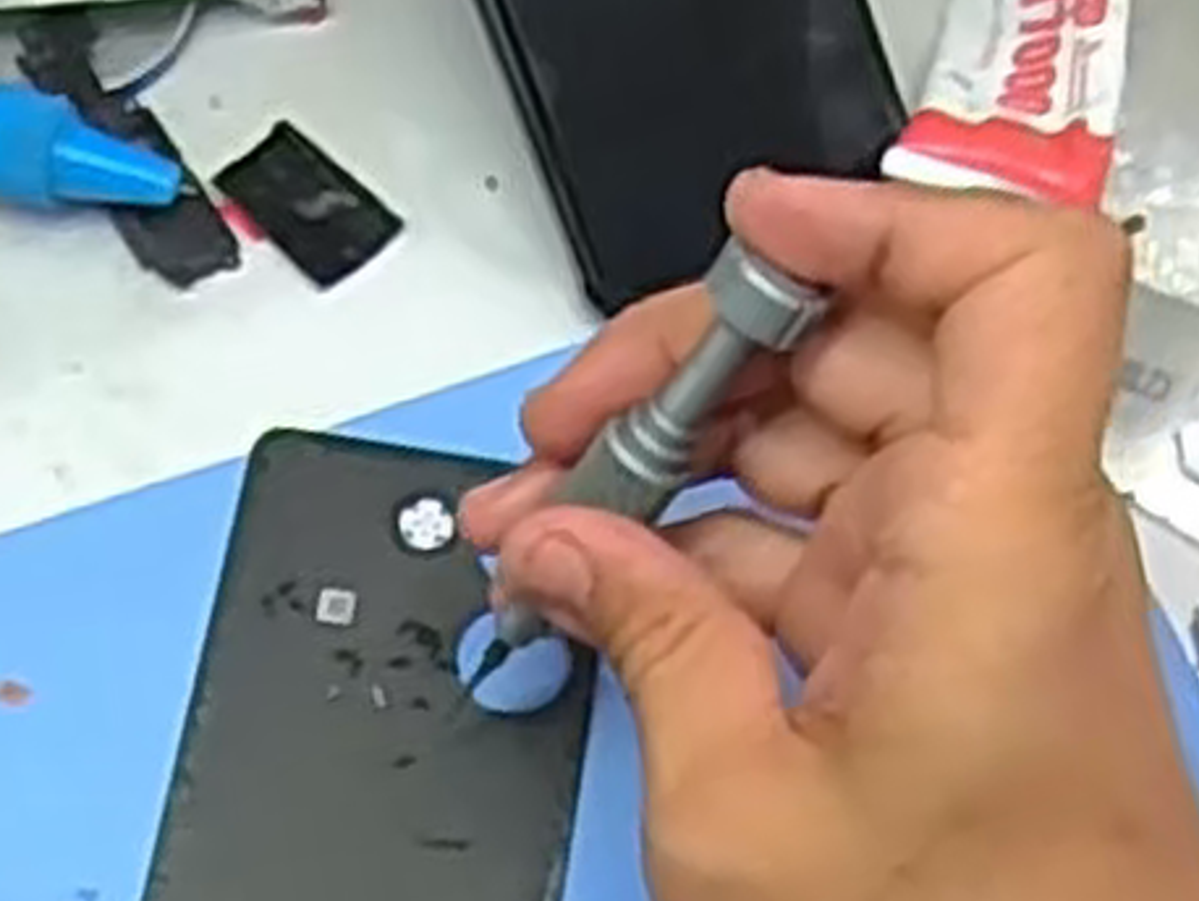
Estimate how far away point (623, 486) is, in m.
0.326
